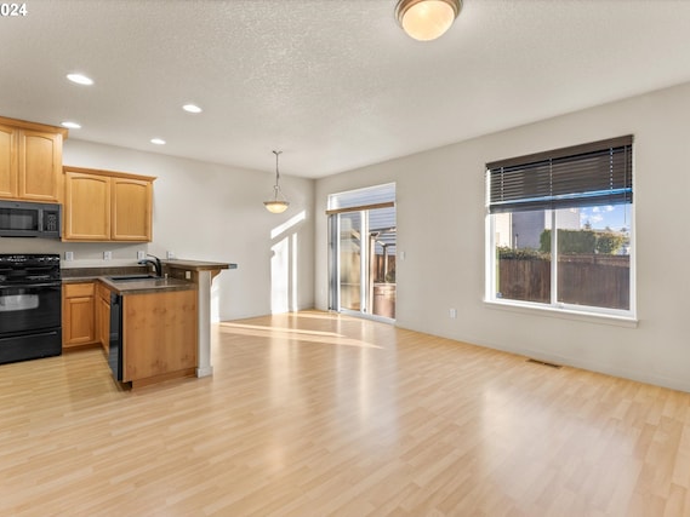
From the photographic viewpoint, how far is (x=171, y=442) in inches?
94.4

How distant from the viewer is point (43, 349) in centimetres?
424

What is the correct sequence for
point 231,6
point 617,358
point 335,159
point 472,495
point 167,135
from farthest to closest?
point 335,159 > point 167,135 > point 617,358 > point 231,6 > point 472,495

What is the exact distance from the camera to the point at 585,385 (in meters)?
3.23

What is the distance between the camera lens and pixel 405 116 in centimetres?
390

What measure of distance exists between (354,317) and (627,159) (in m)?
4.55

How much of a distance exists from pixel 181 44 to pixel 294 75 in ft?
2.78

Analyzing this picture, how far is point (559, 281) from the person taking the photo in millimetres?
3958

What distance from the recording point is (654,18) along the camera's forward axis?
217cm

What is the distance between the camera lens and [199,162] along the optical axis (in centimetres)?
595

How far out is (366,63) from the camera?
279 cm

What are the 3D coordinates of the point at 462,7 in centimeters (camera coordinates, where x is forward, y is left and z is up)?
(211, -71, 151)

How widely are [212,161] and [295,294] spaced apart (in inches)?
113

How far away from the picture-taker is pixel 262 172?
667 centimetres

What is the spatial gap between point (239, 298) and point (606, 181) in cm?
556

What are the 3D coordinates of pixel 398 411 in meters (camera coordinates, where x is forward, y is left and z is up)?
(2.79, -0.42, -1.20)

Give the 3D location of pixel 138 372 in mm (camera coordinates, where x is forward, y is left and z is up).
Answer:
(3317, 1861, -1032)

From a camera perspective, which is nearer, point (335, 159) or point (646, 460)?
point (646, 460)

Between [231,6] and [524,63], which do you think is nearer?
[231,6]

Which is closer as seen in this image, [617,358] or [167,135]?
[617,358]

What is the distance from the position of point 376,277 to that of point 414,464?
438 centimetres

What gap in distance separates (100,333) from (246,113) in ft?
10.7

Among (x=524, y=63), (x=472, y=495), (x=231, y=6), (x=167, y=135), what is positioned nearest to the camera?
(x=472, y=495)
